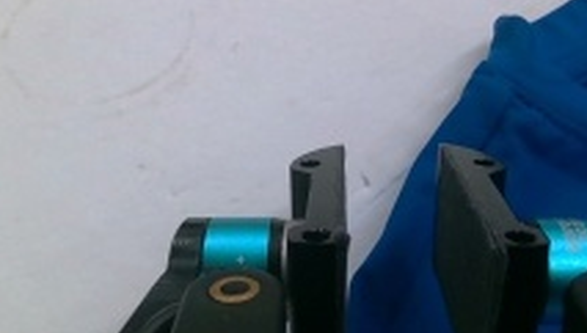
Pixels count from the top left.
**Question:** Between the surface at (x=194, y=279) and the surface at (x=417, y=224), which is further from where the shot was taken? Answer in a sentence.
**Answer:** That's the surface at (x=417, y=224).

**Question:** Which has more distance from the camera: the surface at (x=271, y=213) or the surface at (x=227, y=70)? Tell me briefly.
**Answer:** Probably the surface at (x=227, y=70).

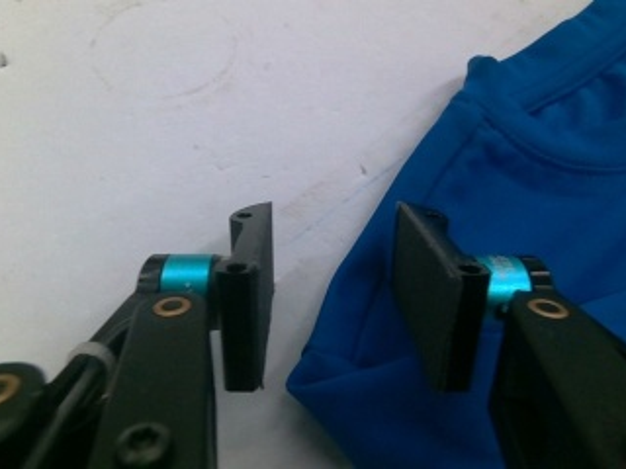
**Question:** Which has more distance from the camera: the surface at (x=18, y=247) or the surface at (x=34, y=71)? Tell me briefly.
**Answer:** Probably the surface at (x=34, y=71).

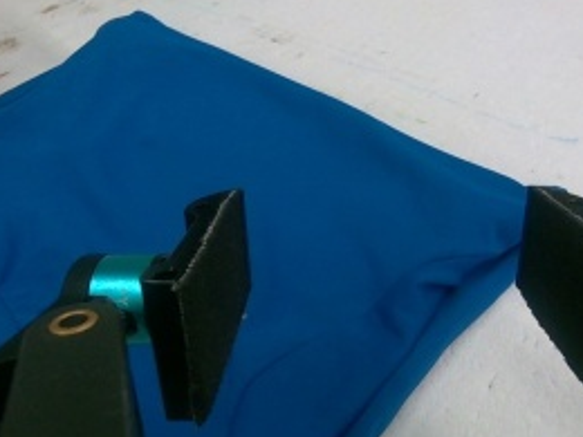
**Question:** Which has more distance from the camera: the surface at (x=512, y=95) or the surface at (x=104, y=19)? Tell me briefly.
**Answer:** Probably the surface at (x=104, y=19).

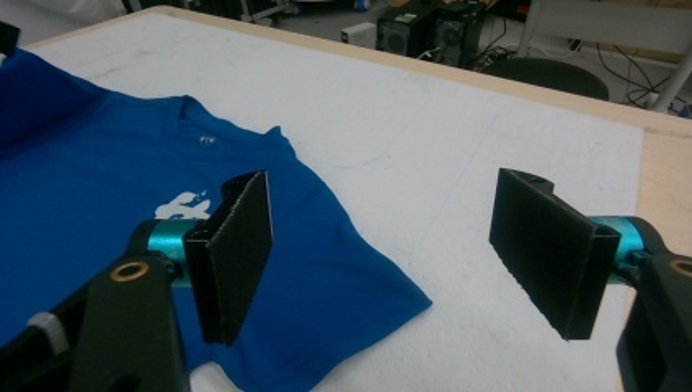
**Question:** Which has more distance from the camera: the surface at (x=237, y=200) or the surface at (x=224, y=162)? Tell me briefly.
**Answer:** Probably the surface at (x=224, y=162).

